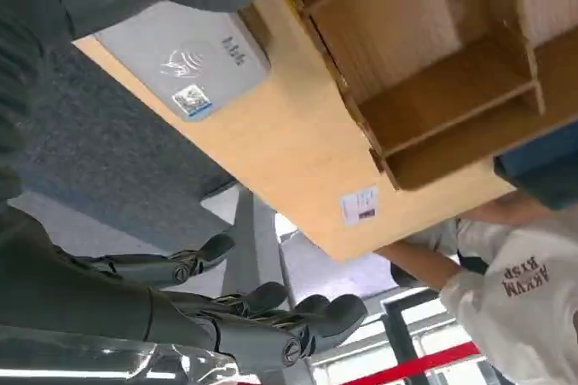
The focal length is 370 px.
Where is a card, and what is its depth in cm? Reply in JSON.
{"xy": [360, 205], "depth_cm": 54.4}
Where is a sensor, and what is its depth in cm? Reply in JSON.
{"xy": [182, 55], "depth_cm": 25.6}
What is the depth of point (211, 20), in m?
0.239
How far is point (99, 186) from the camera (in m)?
1.371
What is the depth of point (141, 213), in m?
1.563
